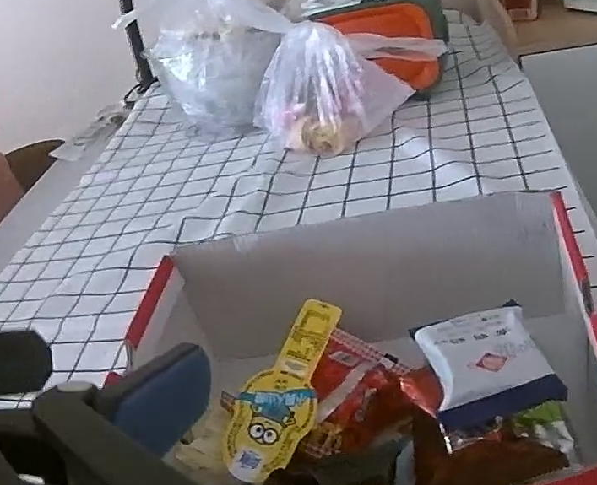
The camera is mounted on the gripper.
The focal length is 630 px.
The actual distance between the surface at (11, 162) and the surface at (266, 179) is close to 24.3 in.
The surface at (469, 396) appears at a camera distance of 11.2 in.
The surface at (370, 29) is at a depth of 30.5 in.
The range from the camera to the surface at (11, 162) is 42.8 in.
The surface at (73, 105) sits 53.4 in from the camera.
